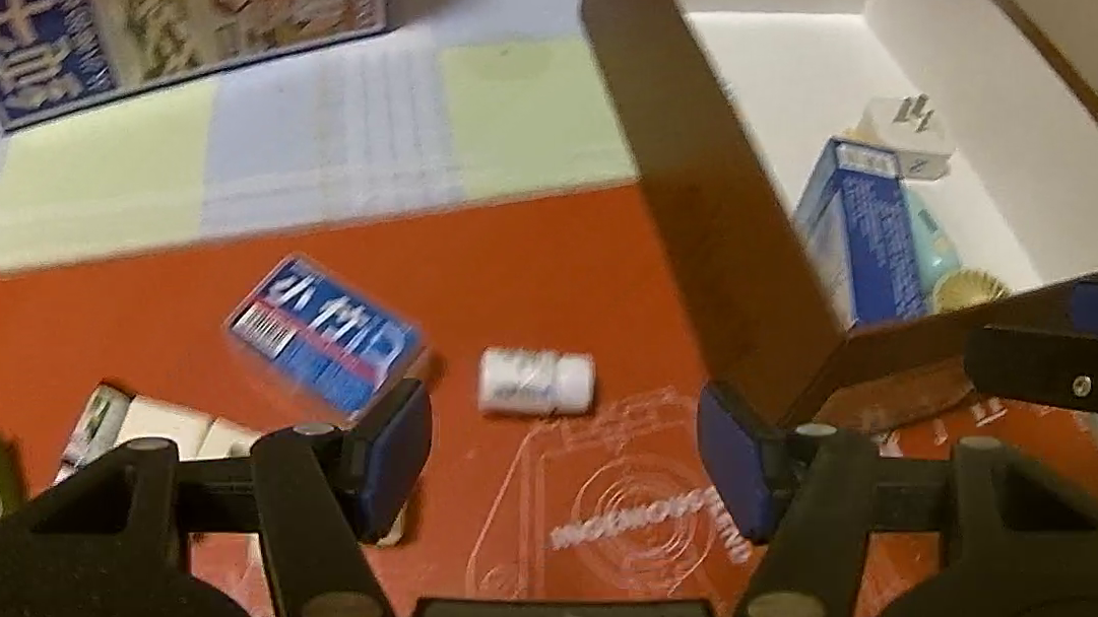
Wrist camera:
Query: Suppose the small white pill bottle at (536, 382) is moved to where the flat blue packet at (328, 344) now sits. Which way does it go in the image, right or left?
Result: Left
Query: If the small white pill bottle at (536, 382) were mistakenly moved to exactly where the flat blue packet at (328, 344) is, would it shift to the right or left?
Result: Left
